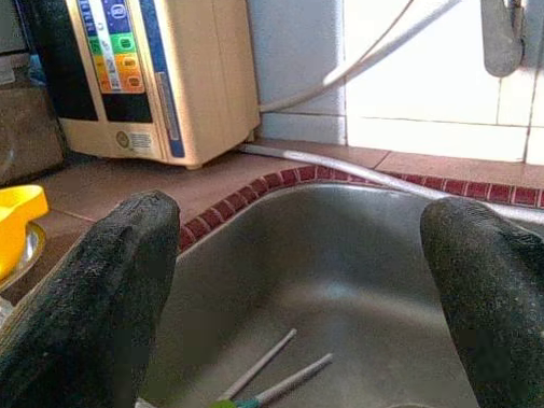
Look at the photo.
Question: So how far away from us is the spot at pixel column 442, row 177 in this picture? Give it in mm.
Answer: Its depth is about 412mm.

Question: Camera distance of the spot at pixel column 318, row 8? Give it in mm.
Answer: The camera is 468mm from the spot at pixel column 318, row 8.

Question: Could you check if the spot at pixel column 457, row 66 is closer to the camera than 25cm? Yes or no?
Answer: No.

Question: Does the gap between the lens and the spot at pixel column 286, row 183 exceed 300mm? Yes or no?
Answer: Yes.

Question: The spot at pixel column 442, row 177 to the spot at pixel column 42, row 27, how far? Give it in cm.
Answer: Estimated: 45.5cm.

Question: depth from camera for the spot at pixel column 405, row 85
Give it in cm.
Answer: It's 45.2cm away.

